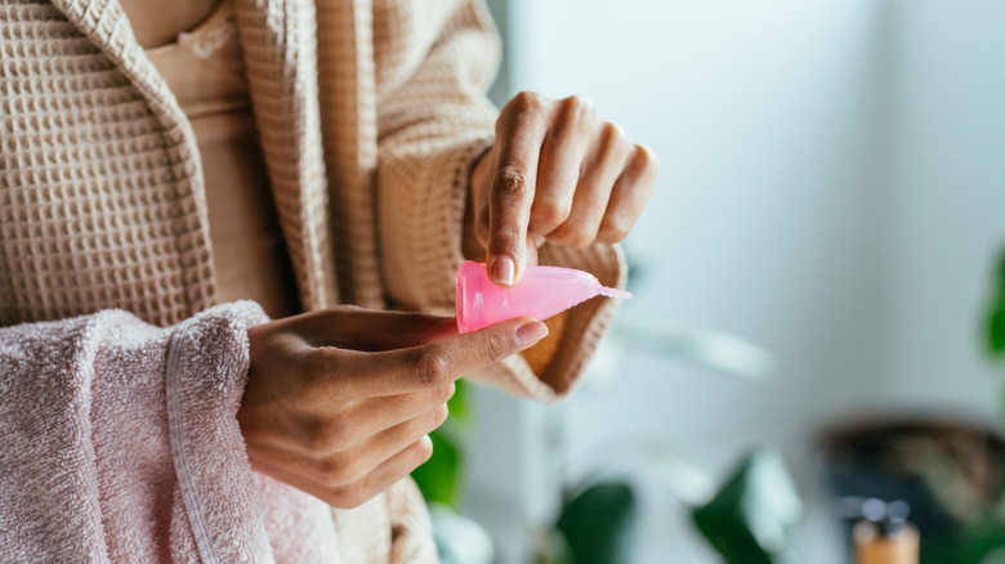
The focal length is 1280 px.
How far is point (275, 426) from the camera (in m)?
0.49
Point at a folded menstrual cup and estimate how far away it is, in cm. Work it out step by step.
Position in the image: (523, 295)
Edges: (458, 300), (630, 294)
Apparent span = sqrt((630 - 458)^2 + (300 - 294)^2) = 172 px
Actual span ≈ 6.7 cm
Distance = focal length * actual span / apparent span = 1280 * 6.7 / 172 = 49.9 cm
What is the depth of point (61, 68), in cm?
53.3
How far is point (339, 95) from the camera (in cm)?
64.1
